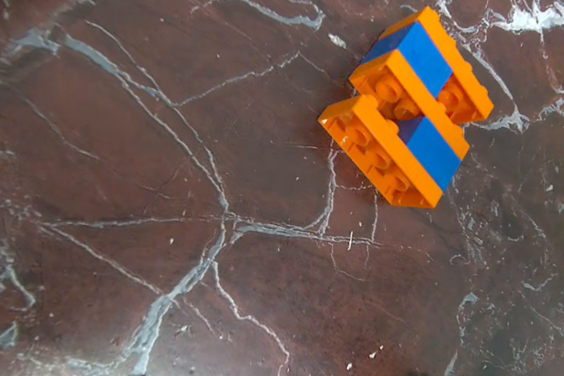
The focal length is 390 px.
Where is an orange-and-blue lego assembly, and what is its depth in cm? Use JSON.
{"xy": [395, 128], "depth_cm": 18.5}
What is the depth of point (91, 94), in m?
0.158
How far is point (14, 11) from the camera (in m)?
0.149
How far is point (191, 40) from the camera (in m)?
0.176
